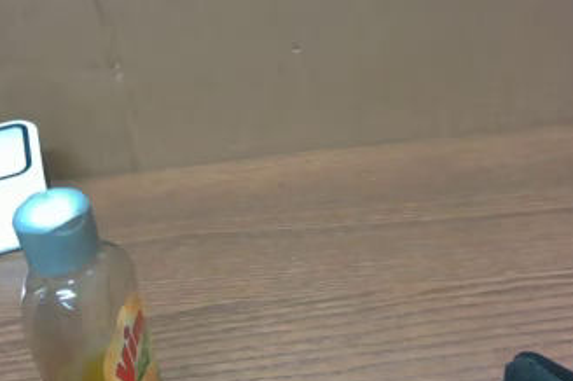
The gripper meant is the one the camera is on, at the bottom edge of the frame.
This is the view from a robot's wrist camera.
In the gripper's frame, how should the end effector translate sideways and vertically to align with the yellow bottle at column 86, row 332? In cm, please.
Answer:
left 5.9, down 8.5
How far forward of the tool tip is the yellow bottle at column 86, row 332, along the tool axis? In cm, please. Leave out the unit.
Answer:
11.0
